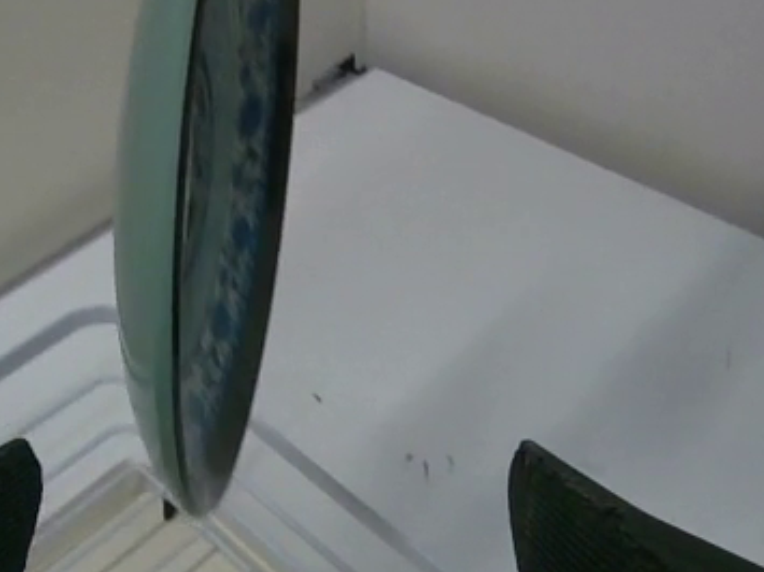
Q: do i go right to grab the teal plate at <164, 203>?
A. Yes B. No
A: B
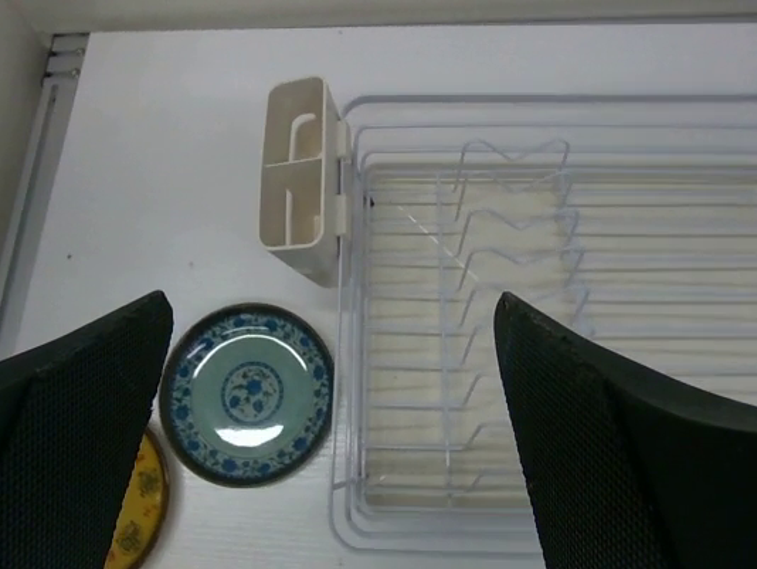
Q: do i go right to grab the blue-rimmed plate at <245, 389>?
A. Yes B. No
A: B
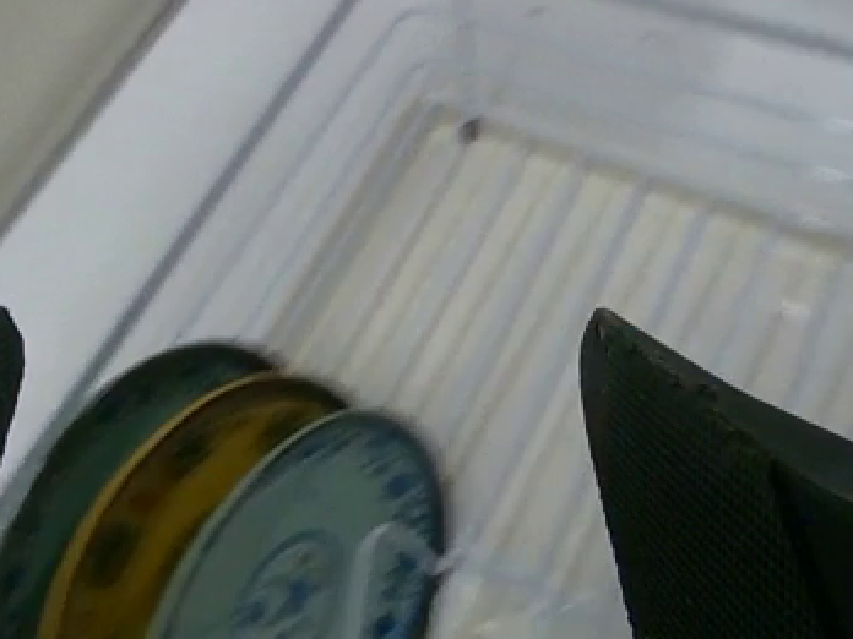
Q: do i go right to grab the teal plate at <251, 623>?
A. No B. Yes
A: A
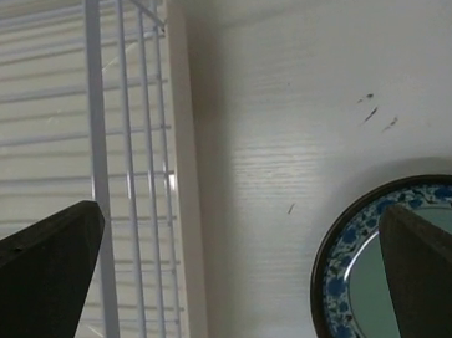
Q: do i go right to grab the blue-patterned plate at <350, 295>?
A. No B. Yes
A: B
